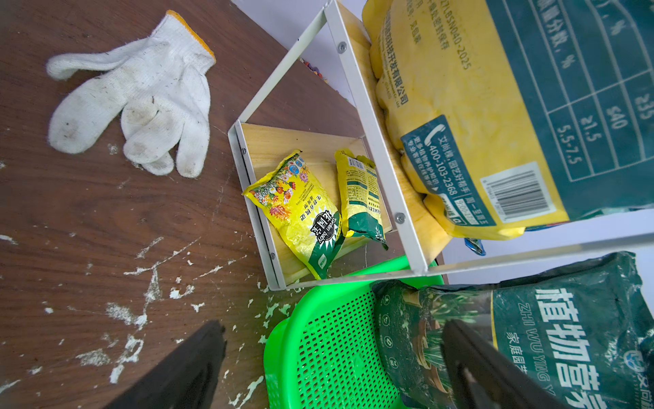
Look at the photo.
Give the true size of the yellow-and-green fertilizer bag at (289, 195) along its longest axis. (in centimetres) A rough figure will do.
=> I'd say 14 cm.
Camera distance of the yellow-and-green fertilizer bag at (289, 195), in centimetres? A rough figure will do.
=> Its depth is about 28 cm.
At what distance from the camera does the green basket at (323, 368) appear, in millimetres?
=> The depth is 302 mm.
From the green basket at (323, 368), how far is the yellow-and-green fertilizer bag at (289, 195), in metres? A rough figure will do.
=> approx 0.22 m
